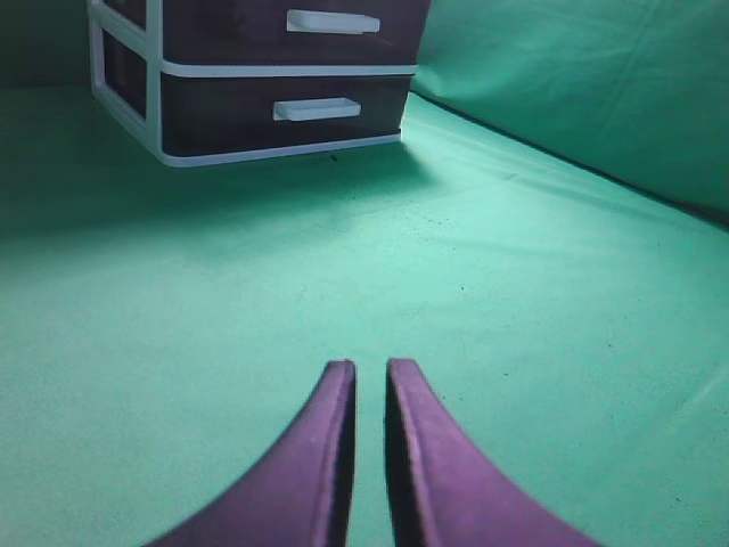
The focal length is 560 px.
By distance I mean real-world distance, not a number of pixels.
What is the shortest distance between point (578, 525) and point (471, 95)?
73.8 centimetres

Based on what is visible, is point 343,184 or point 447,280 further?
point 343,184

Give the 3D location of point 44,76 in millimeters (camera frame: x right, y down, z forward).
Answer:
(-380, -212, 673)

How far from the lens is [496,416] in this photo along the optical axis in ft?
1.198

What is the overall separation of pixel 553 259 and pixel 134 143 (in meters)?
0.456

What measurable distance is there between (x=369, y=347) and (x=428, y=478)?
32.5 centimetres

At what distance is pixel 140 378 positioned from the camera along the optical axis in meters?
0.334

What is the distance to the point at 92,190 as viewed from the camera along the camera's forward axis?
0.504 meters

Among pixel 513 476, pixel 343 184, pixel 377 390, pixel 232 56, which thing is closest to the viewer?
pixel 513 476

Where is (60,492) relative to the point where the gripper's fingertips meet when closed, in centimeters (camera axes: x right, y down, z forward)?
(-14.5, 8.0, 14.6)

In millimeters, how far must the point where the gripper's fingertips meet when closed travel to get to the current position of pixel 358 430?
225

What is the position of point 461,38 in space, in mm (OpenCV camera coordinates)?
(156, -348, 906)

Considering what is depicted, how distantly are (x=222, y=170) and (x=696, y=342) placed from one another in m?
0.478

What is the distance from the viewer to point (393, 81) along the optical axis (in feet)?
2.334

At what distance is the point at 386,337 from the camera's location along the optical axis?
41.1cm

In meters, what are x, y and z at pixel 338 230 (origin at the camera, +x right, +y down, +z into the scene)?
(-0.025, -0.023, 0.532)

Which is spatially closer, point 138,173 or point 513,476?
point 513,476

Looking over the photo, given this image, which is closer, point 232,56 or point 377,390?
point 377,390

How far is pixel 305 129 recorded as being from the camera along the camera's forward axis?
66.2 cm

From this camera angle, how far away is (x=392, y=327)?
0.423 meters

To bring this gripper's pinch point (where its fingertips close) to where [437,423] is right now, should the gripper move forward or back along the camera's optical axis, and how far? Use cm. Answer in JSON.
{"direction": "back", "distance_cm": 3.0}

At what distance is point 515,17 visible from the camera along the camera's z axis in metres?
0.830

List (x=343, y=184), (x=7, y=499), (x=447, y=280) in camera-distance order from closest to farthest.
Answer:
(x=7, y=499) < (x=447, y=280) < (x=343, y=184)

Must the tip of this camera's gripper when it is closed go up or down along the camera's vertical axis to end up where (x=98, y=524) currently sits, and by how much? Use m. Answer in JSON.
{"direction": "down", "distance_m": 0.091}

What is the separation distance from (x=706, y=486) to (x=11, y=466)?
39.1 centimetres

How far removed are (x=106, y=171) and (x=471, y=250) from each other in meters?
0.360

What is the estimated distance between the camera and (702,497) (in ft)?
1.115
